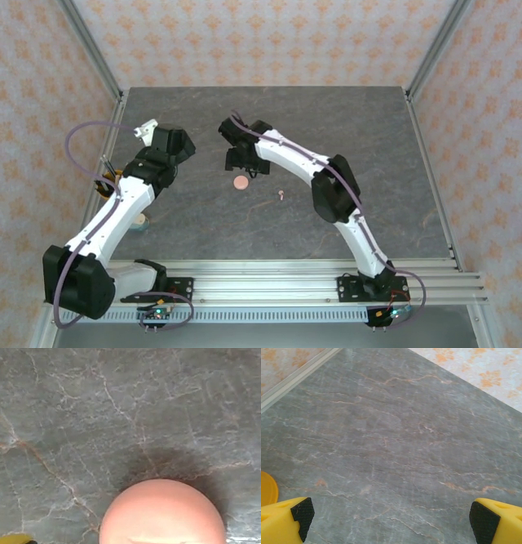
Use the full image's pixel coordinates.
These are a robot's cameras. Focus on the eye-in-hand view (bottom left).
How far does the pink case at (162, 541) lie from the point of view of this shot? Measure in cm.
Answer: 13.8 centimetres
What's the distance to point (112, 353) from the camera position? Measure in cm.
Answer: 14.5 centimetres
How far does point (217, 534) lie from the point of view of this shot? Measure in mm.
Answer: 137 millimetres
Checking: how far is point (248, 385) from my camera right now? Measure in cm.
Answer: 13.3 centimetres
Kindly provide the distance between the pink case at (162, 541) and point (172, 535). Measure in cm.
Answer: 0.5 centimetres
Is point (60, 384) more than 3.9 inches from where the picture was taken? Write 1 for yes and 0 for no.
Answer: 1
